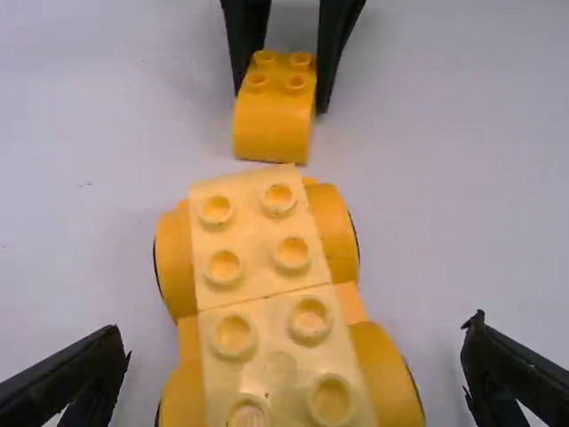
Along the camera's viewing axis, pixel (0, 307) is 0.12 m out.
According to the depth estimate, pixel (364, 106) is 0.18 m from the camera.
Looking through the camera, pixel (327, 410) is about 0.07 m away.
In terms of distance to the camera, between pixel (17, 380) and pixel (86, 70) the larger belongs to pixel (86, 70).
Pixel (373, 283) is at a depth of 0.12 m.
